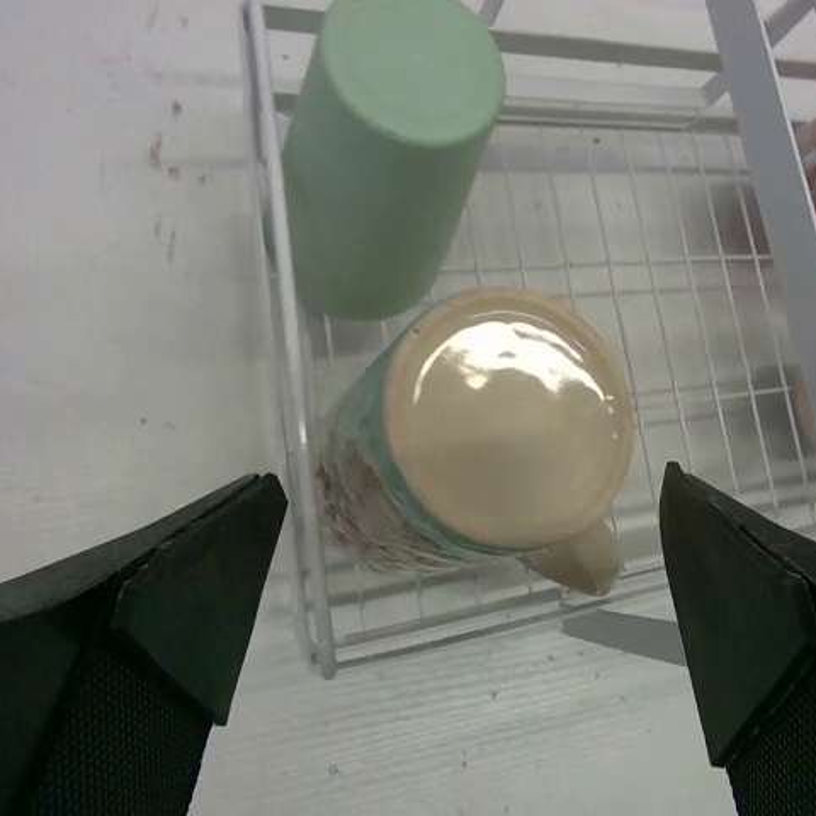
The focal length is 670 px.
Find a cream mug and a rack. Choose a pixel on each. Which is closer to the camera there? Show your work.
Cream mug: at (478, 446), depth ≈ 17.4 cm
Rack: at (614, 196), depth ≈ 43.8 cm
Compare the depths: 17.4 < 43.8
Closer: cream mug
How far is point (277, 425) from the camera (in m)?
0.338
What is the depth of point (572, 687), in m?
0.359
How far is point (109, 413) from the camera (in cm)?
31.3
